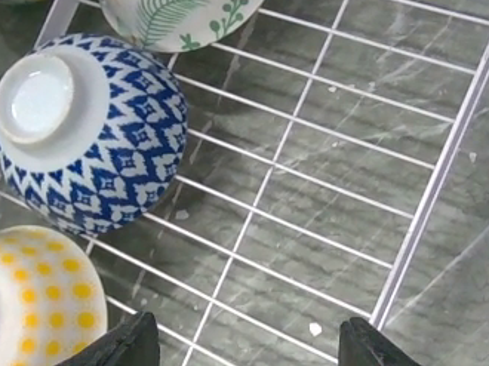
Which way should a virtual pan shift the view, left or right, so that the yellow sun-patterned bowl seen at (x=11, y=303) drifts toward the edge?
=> right
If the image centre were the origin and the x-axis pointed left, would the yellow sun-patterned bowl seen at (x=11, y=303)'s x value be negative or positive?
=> positive
